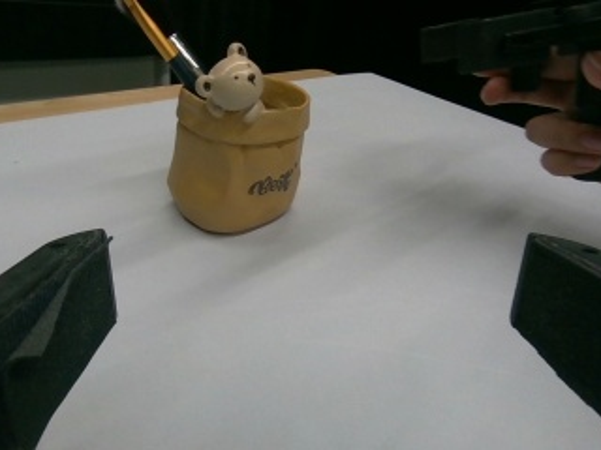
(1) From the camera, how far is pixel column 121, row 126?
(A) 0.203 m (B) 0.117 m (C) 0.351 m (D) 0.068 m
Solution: C
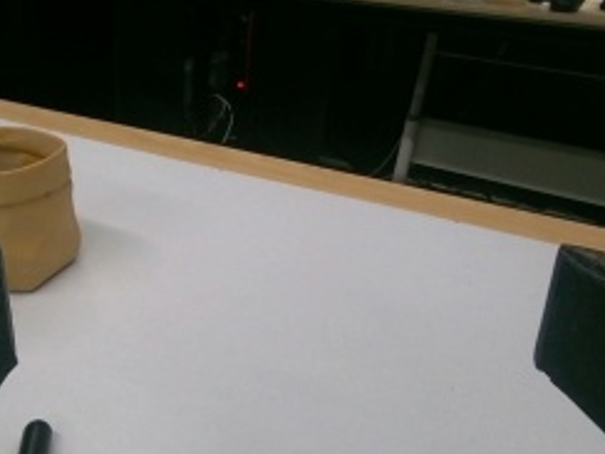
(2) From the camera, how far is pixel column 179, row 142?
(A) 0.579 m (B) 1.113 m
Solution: A
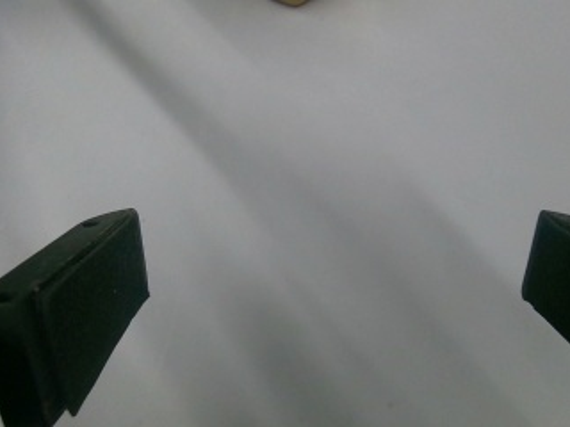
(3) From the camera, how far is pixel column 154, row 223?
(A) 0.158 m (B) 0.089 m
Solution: A
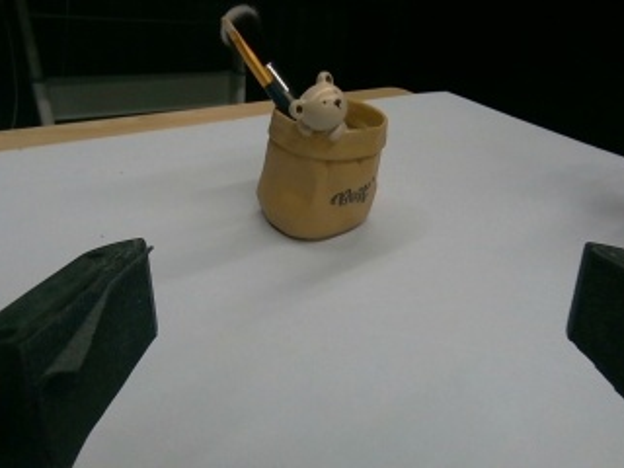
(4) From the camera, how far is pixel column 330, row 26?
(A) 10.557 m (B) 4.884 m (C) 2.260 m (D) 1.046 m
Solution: C
